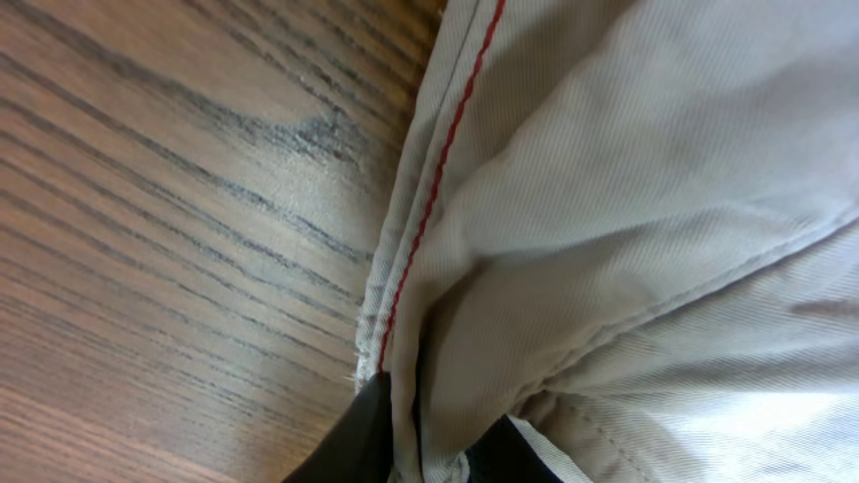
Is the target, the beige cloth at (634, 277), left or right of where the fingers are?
right

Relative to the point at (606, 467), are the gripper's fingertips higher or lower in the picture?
higher

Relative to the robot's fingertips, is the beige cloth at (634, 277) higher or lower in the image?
higher

